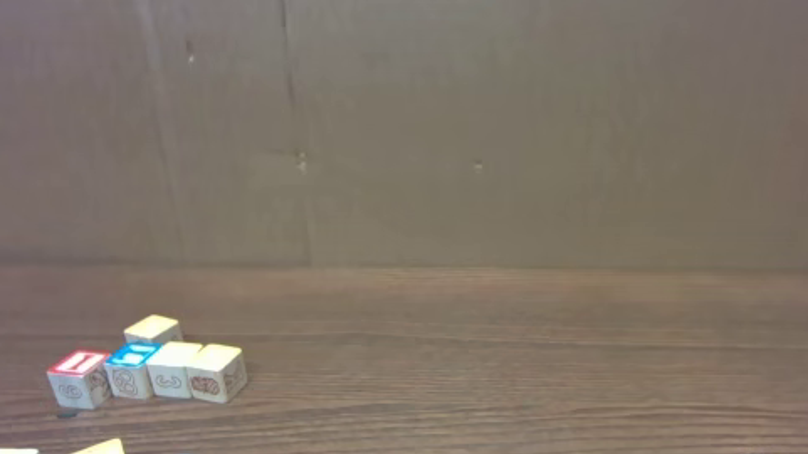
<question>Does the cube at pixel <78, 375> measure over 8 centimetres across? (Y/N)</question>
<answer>N.</answer>
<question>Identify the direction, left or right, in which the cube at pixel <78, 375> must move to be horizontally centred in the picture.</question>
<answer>Right.</answer>
